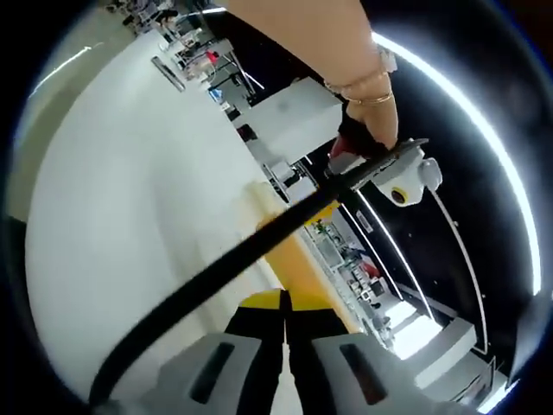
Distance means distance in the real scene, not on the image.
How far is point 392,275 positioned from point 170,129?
19.667ft

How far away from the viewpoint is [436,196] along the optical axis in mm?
2203

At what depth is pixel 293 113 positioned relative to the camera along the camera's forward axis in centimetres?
300.6

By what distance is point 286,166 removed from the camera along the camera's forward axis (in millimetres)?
2930

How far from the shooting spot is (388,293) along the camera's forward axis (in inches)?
181.06

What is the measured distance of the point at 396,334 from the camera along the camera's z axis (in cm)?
403.2

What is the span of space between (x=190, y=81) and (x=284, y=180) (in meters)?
2.457

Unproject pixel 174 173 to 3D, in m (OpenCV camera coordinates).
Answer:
(-0.128, -0.043, 0.182)

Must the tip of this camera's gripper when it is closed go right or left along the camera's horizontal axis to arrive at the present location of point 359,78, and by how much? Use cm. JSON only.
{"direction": "right", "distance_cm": 5.6}

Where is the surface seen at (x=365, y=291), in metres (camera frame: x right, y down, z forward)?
(2.284, 2.339, 4.546)

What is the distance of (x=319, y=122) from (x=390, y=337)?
5824 mm

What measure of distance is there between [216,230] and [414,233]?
4452mm

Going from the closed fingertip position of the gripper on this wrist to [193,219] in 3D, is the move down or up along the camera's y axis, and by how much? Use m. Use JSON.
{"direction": "up", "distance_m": 0.046}

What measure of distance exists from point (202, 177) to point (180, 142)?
0.236 feet

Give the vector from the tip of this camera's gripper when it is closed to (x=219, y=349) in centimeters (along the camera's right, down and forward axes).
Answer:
(-3.5, -0.5, -7.9)

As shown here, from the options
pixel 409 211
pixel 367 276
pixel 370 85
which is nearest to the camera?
pixel 370 85

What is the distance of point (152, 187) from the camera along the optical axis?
0.131 metres

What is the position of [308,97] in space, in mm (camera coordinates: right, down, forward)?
(436, -2190, 3050)

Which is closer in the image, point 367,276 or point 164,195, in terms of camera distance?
point 164,195

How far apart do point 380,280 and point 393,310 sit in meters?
1.223

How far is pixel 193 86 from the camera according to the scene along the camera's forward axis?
64.1cm

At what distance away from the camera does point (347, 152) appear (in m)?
0.196

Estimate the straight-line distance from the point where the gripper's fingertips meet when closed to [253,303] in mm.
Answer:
47

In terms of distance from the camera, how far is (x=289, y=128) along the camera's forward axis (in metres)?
2.947

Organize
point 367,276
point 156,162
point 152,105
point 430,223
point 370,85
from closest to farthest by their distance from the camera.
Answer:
point 370,85 → point 156,162 → point 152,105 → point 430,223 → point 367,276

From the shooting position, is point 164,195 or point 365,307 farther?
point 365,307
